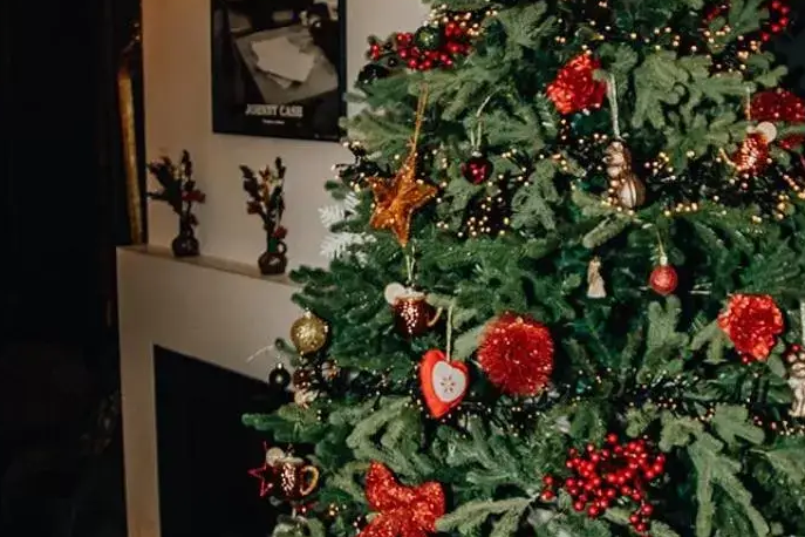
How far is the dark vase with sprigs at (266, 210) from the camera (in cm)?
407.8
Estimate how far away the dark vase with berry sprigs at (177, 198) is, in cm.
457.0
